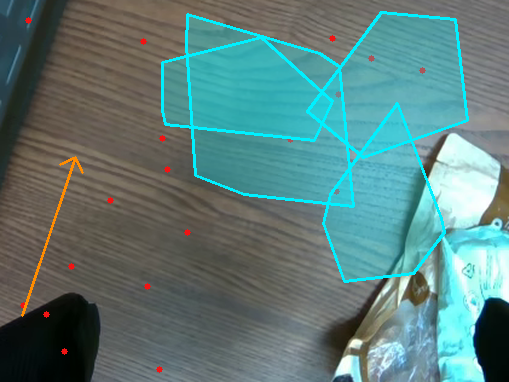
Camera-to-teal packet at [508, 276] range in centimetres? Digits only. 23.9
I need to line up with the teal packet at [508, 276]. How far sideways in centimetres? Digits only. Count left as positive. -14.1
